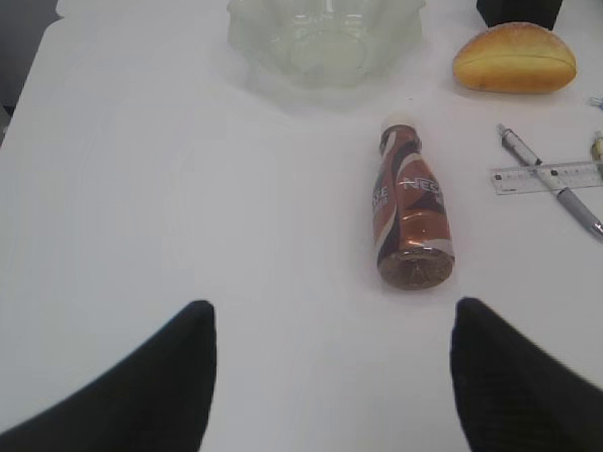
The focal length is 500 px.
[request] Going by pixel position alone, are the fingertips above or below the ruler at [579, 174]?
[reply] below
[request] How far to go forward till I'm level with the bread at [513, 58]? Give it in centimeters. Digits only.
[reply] 40.4
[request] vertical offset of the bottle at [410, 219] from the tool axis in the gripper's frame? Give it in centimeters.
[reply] down 6.7
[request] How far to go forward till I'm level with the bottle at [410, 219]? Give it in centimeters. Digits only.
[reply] 23.2
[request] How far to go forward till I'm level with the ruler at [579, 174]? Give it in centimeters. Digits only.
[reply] 32.7
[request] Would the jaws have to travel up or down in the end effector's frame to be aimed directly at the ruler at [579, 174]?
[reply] down
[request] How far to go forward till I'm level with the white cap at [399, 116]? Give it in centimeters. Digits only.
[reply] 35.7
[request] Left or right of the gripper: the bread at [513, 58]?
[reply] right
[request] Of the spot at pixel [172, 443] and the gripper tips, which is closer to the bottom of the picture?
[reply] the spot at pixel [172, 443]
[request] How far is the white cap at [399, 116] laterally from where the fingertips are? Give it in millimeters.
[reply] right 64
